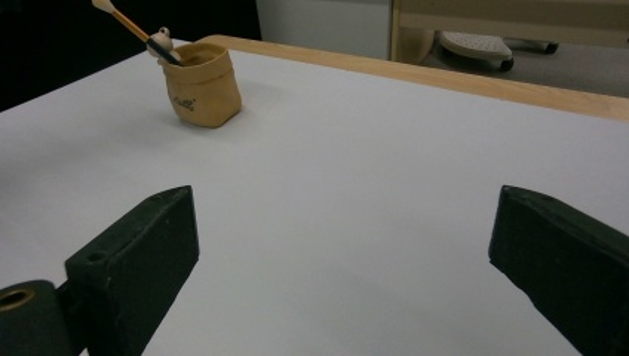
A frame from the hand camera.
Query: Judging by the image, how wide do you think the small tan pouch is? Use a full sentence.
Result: The small tan pouch is approximately 7.6 cm in width.
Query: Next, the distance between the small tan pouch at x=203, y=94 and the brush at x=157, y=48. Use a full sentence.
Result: The brush at x=157, y=48 lies at a distance from the small tan pouch at x=203, y=94 of about 6.4 cm.
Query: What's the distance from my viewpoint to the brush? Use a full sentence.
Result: In this image, the depth of the brush is roughly 33.6 cm.
